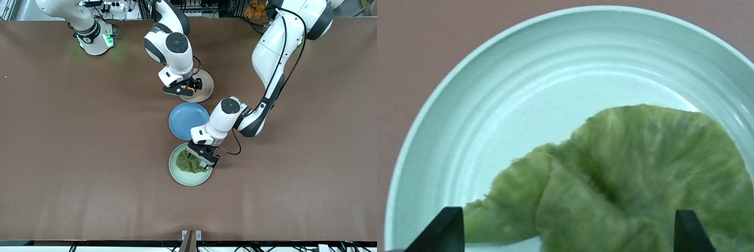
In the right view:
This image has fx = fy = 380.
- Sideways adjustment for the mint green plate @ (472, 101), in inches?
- 2.0in left
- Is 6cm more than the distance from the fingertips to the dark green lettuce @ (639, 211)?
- yes
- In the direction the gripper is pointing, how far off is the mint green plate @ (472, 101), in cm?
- 3.1cm
